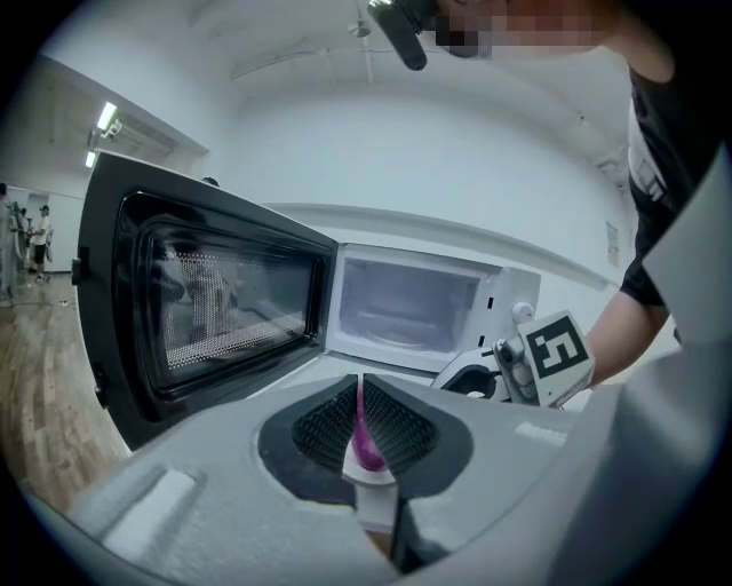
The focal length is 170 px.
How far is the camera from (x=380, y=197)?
1260mm

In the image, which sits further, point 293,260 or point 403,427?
point 293,260

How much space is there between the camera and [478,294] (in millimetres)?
308

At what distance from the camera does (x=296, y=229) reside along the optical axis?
0.223 m

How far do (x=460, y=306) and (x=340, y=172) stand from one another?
1.433 meters

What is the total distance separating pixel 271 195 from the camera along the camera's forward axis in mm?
1398

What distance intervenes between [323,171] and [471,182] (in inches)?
49.22

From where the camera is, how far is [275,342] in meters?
0.244

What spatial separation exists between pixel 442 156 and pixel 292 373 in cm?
172.5

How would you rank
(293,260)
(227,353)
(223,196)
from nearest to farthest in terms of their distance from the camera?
1. (223,196)
2. (227,353)
3. (293,260)

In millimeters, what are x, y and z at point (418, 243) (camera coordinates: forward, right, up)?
(1350, 459, 386)

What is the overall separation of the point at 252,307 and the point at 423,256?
0.298 meters

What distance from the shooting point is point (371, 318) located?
0.602 meters

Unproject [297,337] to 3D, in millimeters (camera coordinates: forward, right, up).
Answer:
(296, -115, -84)

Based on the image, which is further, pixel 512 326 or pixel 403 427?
pixel 512 326

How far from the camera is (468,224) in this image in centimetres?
117.8

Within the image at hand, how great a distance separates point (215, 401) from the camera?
0.453ft

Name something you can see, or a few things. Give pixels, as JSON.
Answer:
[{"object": "eggplant", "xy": [364, 429]}]
